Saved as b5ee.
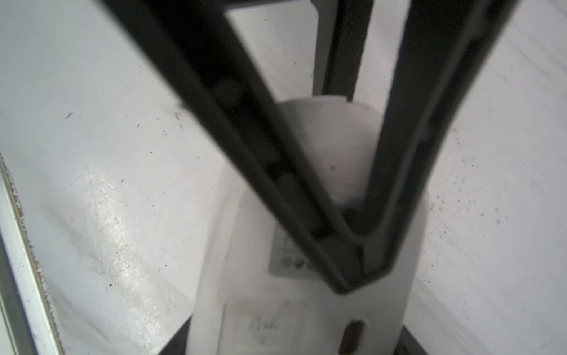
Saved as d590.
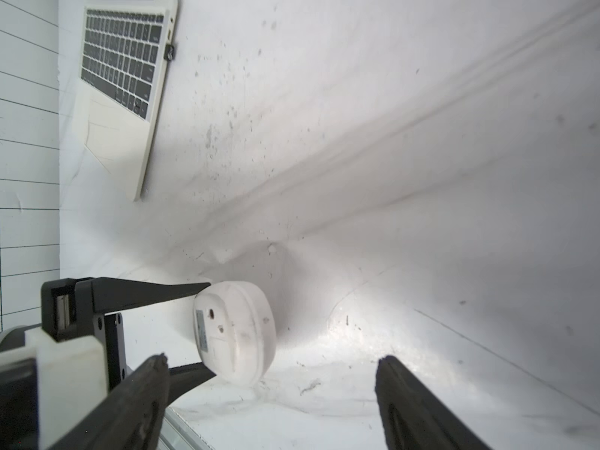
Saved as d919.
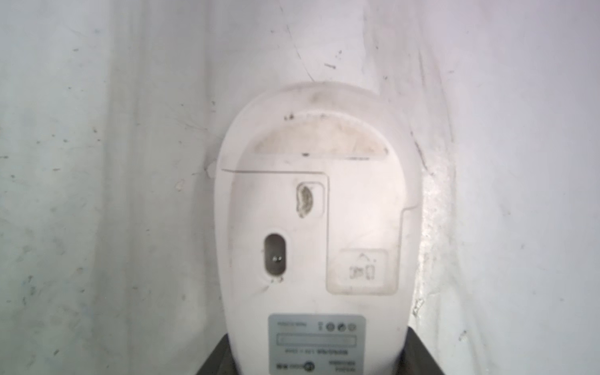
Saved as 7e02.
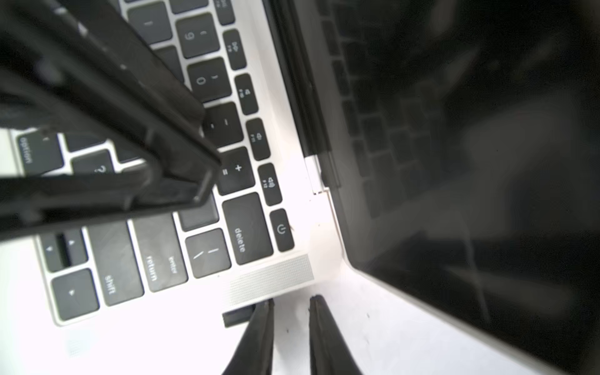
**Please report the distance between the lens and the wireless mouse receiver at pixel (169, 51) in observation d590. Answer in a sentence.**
Looking through the camera, the wireless mouse receiver at pixel (169, 51) in observation d590 is about 253 mm away.

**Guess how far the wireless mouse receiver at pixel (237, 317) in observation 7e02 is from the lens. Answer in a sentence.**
The distance between the lens and the wireless mouse receiver at pixel (237, 317) in observation 7e02 is 95 mm.

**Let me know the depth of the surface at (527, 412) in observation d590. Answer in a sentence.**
As far as I can tell, the surface at (527, 412) in observation d590 is 115 mm from the camera.

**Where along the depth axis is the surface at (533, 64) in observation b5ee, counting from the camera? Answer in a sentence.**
In camera coordinates, the surface at (533, 64) in observation b5ee has a depth of 293 mm.

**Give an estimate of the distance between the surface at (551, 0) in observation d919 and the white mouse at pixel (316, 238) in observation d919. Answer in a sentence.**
Going straight from the surface at (551, 0) in observation d919 to the white mouse at pixel (316, 238) in observation d919 covers 155 mm.

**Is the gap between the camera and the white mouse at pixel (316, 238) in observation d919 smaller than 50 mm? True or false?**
false

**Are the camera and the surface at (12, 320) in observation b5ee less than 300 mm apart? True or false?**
true

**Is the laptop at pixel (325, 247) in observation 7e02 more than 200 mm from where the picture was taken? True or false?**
false

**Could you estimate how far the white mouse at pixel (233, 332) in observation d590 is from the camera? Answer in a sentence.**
The white mouse at pixel (233, 332) in observation d590 lies at roughly 139 mm from the camera.

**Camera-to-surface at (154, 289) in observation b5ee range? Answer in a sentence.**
From the lens, the surface at (154, 289) in observation b5ee is about 159 mm away.

